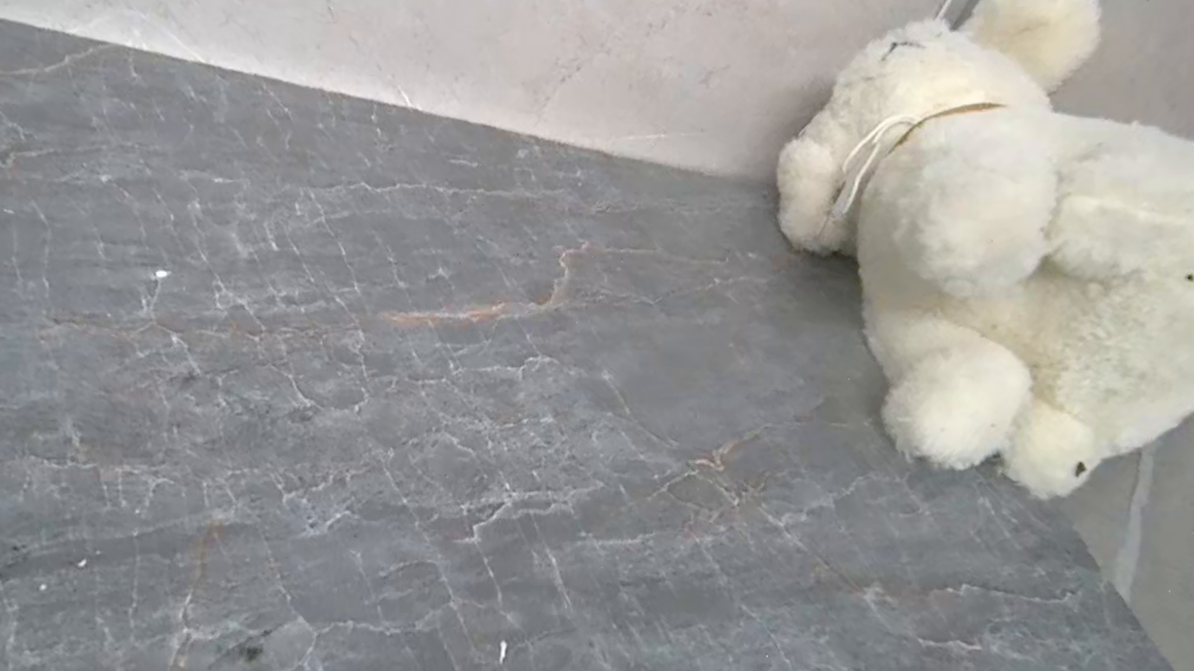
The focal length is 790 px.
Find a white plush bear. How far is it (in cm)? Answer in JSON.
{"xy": [1076, 292], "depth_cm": 30.1}
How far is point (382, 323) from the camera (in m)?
0.302
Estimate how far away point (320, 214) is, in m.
0.337
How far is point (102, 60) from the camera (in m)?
0.368
